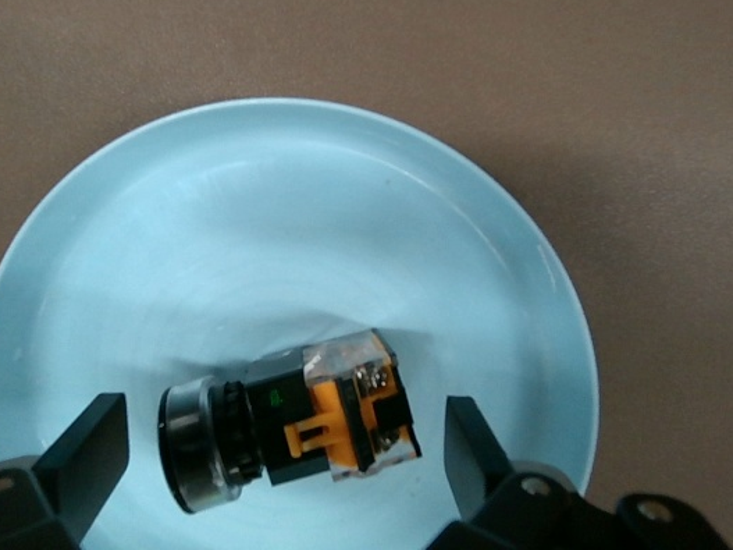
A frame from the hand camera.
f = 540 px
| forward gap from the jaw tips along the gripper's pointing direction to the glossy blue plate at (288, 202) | 0.2 inches |
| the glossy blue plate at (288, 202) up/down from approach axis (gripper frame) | up by 2.7 inches |
